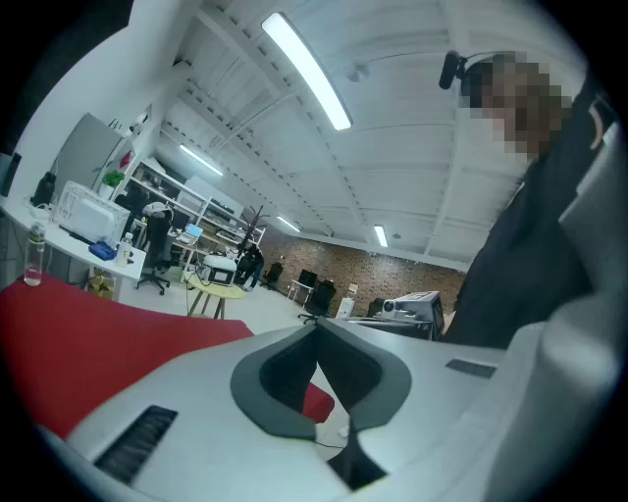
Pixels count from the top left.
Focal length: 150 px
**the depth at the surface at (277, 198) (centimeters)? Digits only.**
430.8

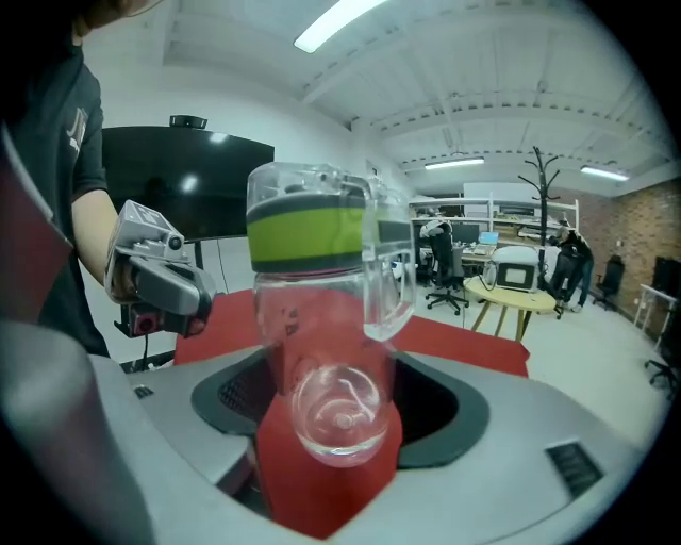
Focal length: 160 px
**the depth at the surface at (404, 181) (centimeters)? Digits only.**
365.7

